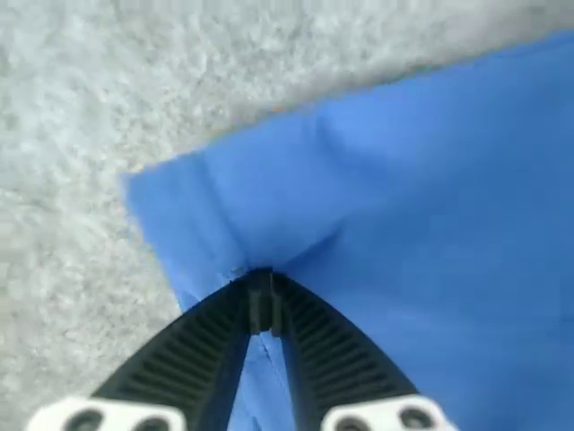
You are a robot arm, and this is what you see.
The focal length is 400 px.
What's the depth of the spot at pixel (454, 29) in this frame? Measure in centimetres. 12.2 centimetres
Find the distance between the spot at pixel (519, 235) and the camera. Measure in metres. 0.138 metres
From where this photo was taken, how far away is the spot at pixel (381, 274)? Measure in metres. 0.144 metres
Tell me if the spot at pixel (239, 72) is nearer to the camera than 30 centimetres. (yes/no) yes
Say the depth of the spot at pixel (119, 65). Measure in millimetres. 124 millimetres
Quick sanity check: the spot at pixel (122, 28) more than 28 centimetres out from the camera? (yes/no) no
